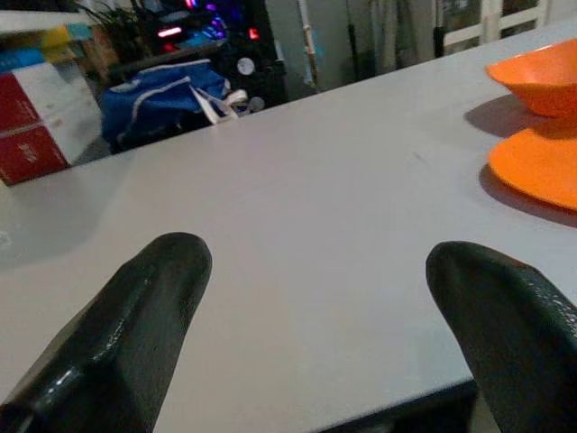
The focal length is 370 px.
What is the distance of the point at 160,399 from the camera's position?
0.075 m

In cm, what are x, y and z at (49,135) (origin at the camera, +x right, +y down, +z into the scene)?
(-48.4, -16.3, 71.8)

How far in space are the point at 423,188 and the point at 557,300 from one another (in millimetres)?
286

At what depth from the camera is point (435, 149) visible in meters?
0.398

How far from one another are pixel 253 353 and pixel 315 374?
0.140 ft

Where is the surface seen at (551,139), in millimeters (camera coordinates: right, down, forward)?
(254, -78, 358)

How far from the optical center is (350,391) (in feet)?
0.628

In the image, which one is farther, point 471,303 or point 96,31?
point 96,31

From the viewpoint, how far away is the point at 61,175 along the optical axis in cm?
70.7

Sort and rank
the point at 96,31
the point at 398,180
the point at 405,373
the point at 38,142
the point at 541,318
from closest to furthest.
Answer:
the point at 541,318
the point at 405,373
the point at 398,180
the point at 38,142
the point at 96,31

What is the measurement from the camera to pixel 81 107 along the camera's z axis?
0.811 m

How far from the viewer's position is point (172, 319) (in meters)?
0.079

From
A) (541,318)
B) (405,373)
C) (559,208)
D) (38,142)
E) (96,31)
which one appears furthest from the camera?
(96,31)

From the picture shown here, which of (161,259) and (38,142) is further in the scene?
(38,142)

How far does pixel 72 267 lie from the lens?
1.257 ft

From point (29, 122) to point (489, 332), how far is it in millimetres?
860

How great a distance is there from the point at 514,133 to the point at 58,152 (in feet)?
2.612

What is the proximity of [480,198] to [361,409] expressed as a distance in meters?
0.207

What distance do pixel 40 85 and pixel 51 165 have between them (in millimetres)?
157

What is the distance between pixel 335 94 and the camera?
2.336 feet

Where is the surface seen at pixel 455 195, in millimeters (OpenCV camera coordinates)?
(141, -20, 316)

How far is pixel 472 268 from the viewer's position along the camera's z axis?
83 millimetres

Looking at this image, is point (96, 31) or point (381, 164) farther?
point (96, 31)
